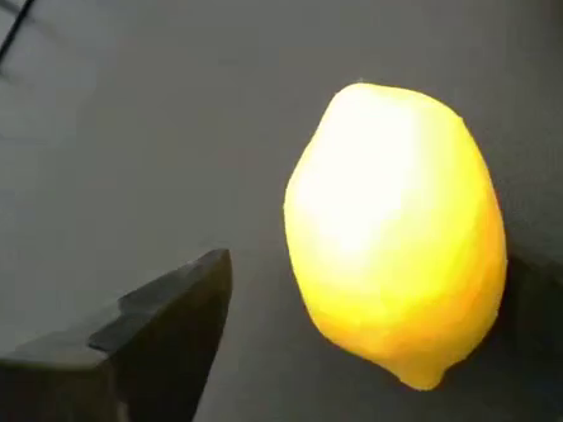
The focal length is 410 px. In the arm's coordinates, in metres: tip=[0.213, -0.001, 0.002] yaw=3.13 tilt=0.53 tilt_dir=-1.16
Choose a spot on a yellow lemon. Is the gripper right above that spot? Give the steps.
Yellow lemon: at (397, 237)
Where the gripper would land: (360, 269)
Gap right in the picture ≈ 0.012 m
Gap up in the picture ≈ 0.007 m
Picture right, in the arm's axes = (cos(yaw), sin(yaw)) = (cos(3.13), sin(3.13)) = (-1.000, 0.012)
Picture up, in the arm's axes = (-sin(yaw), cos(yaw)) = (-0.012, -1.000)
Move = gap right × picture right + gap up × picture up = 0.012 × (-1.000, 0.012) + 0.007 × (-0.012, -1.000) = (-0.012, -0.007) m
New position = tip + move = (0.213, -0.001) + (-0.012, -0.007) = (0.201, -0.008) m
Distance to move = √((-0.012)² + (-0.007)²) = 0.014 m
Lined up (within 0.02 m)? 0.014 < 0.02, so yes
